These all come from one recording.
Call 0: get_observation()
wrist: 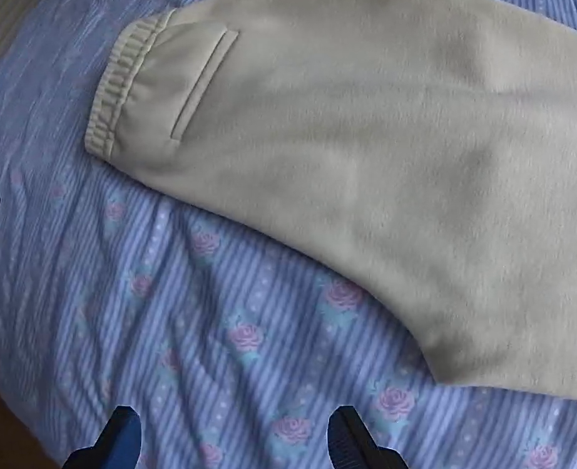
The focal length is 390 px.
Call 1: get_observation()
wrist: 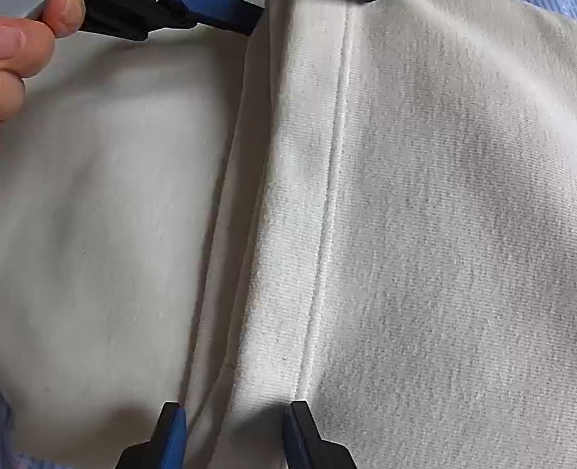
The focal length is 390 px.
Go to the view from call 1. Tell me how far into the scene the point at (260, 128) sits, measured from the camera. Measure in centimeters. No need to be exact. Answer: The scene depth at the point at (260, 128) is 15 cm.
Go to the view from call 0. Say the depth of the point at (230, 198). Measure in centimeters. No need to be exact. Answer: The estimated depth of the point at (230, 198) from the camera is 25 cm.
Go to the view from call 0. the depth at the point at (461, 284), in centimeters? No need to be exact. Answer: Looking through the camera, the point at (461, 284) is about 19 cm away.
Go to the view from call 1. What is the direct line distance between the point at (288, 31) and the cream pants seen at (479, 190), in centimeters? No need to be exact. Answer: The Euclidean distance from the point at (288, 31) to the cream pants seen at (479, 190) measures 10 cm.
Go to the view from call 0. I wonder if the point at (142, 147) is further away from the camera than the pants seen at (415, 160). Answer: Yes
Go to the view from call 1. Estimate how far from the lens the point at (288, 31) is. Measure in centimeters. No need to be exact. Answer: The depth of the point at (288, 31) is 15 cm.
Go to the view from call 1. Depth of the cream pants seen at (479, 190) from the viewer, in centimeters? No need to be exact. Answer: Seen from the camera, the cream pants seen at (479, 190) lie at a depth of 13 cm.
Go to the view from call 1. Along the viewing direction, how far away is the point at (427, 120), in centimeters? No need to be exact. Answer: Seen from the camera, the point at (427, 120) lies at a depth of 14 cm.
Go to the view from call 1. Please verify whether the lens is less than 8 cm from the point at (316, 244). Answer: No
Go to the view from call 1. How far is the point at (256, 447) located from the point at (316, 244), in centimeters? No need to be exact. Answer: Between the point at (256, 447) and the point at (316, 244), the distance is 7 cm.
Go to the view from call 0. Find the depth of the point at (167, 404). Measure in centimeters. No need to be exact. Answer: Looking through the camera, the point at (167, 404) is about 24 cm away.
